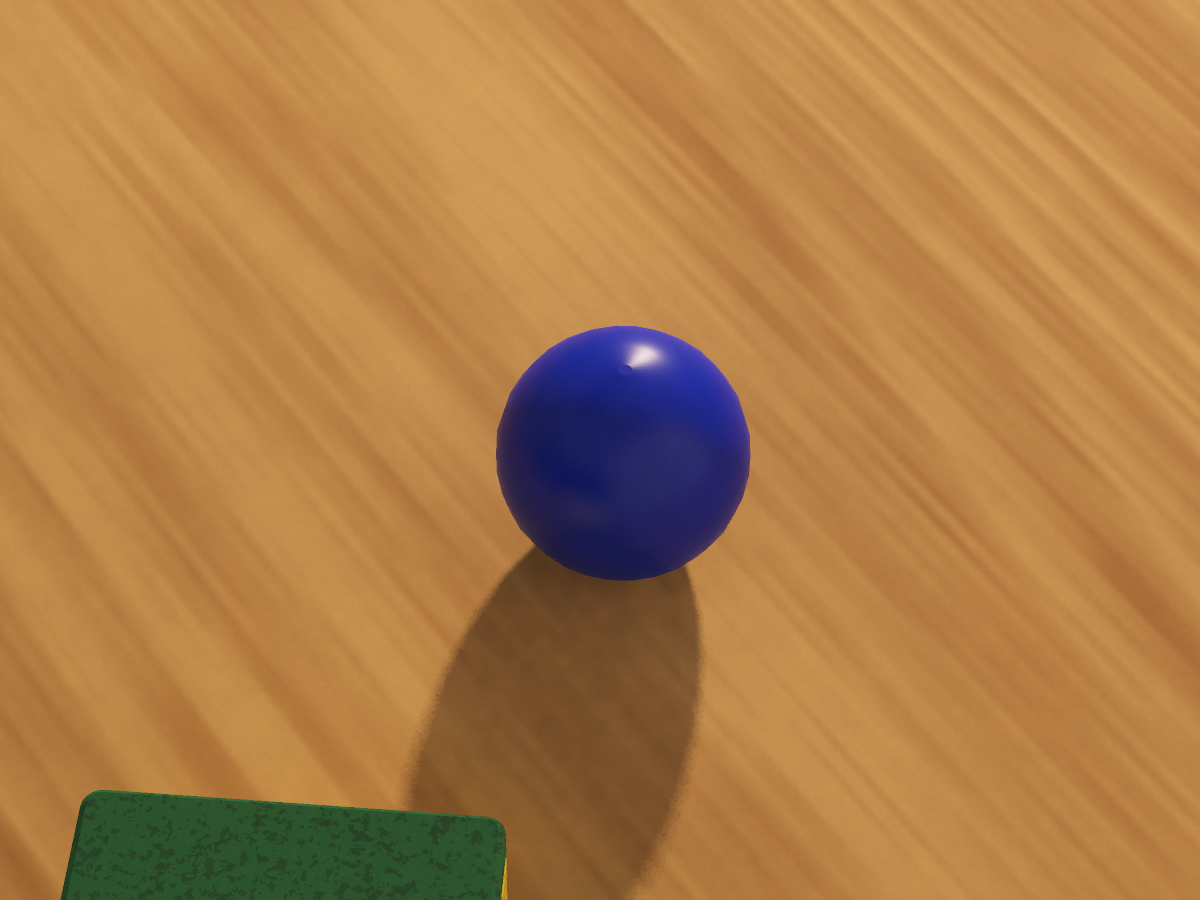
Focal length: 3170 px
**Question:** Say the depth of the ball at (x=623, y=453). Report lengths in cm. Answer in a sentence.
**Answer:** It's roughly 47.5 cm from the lens.

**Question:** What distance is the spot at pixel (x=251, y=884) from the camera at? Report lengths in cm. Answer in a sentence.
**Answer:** It's roughly 42.8 cm from the lens.

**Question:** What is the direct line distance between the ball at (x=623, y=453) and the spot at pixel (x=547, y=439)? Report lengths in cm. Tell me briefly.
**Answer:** Around 1.2 cm.

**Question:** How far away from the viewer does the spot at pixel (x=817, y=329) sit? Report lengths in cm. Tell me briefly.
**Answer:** Estimated at 53.8 cm.

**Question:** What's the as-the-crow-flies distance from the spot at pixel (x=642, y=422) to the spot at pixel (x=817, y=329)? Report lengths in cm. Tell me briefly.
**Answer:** ~7.1 cm

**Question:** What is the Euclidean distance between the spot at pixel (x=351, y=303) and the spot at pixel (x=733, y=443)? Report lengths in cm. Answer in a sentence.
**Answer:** I'd say 8.8 cm.

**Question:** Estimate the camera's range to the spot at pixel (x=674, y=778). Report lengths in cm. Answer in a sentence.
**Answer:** It's about 48.1 cm away.

